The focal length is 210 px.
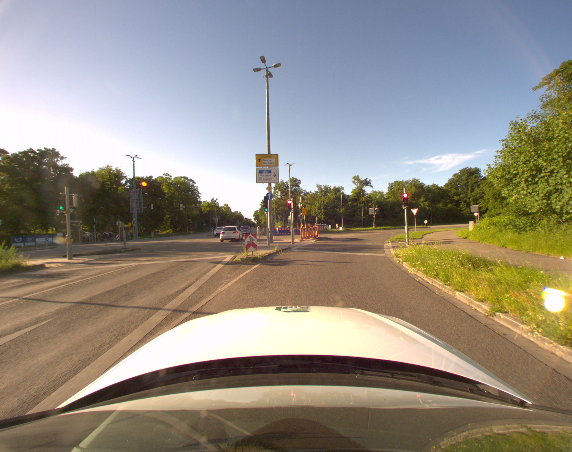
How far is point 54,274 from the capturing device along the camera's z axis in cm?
700

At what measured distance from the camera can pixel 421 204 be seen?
73.7m

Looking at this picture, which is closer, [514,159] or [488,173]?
[514,159]

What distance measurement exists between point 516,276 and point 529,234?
713 cm

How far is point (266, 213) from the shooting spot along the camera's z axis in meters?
15.2

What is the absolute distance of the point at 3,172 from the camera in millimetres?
37685

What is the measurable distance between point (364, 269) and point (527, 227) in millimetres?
10377

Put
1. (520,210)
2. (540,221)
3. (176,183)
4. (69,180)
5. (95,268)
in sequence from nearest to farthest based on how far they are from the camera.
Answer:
(95,268)
(540,221)
(520,210)
(69,180)
(176,183)

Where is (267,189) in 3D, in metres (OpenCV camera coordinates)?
(-1.83, -2.85, 17.32)

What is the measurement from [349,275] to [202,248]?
1099cm

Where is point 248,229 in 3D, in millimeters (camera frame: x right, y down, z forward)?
(-6469, 702, 33031)

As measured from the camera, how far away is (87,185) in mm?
43001

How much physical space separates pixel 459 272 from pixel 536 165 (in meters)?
8.22

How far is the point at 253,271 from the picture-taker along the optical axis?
271 inches

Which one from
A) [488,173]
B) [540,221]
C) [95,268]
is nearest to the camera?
[95,268]

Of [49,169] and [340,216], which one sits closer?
[49,169]

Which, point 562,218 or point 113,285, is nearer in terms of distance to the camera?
point 113,285

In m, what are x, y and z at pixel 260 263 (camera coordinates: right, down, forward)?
(-1.11, 1.46, 8.13)

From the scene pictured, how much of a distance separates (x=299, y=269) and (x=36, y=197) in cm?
5229

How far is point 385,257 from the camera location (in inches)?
377

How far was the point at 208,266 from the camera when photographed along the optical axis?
7.99m

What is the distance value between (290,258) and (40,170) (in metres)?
58.1

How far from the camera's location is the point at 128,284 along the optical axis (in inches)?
219
